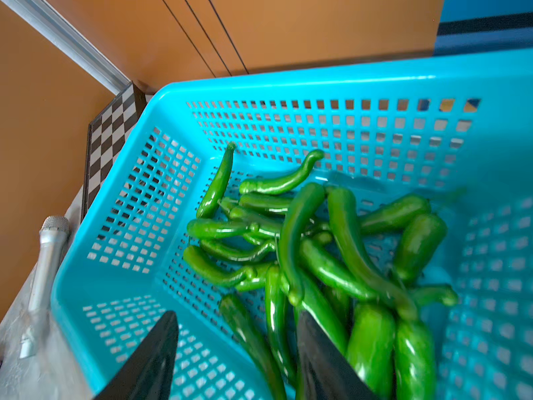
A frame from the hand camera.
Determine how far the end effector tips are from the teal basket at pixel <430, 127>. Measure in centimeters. 16.6
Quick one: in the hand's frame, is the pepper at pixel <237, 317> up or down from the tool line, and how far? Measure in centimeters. 10.2 down
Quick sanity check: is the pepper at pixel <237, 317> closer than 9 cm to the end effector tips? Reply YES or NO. NO
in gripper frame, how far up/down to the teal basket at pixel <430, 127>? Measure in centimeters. 6.0 up
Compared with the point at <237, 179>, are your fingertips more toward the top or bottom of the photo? bottom
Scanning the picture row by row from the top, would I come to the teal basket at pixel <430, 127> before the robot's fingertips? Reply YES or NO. YES
